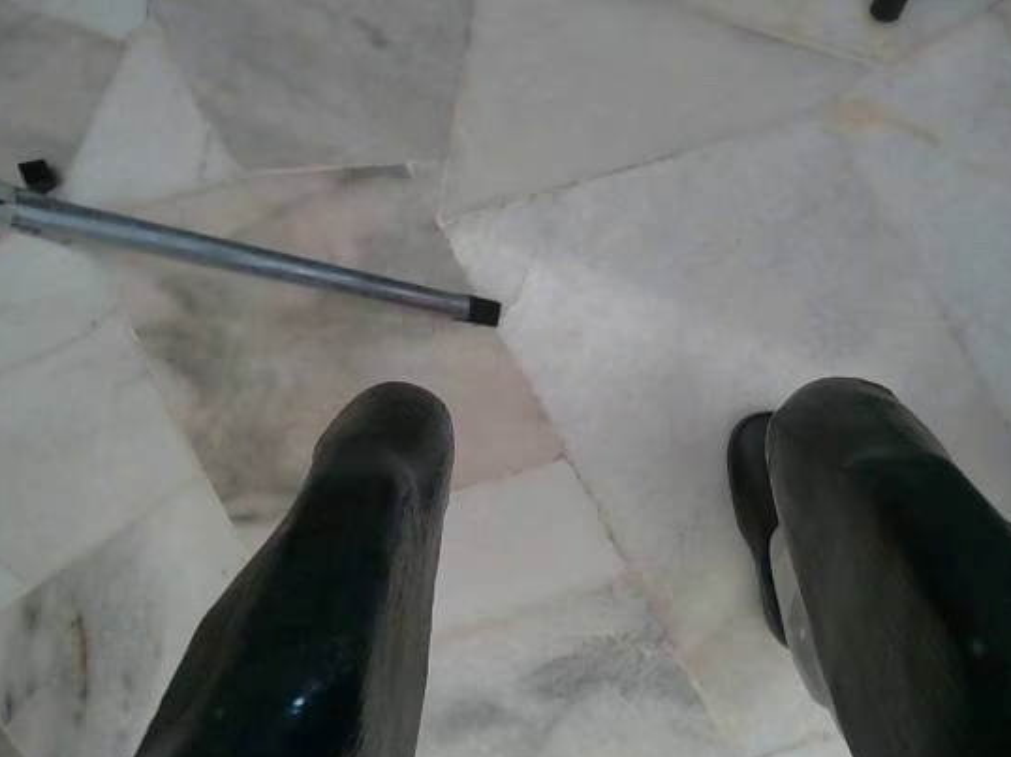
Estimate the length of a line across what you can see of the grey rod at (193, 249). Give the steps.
Physical span: about 31.1 cm
Edges: (8, 206), (476, 316)
Span in pixels = sqrt((476 - 8)^2 + (316 - 206)^2) = 481 px
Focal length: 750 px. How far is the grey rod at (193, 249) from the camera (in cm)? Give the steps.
Depth = focal length * physical span / span in pixels = 750 * 31.1 / 481 = 48.5 cm
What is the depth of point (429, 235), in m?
0.622
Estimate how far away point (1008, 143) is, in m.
0.571
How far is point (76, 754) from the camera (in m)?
0.683
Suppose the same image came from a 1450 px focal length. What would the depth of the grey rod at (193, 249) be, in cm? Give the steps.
Depth = focal length * physical span / span in pixels = 1450 * 31.1 / 481 = 93.8 cm
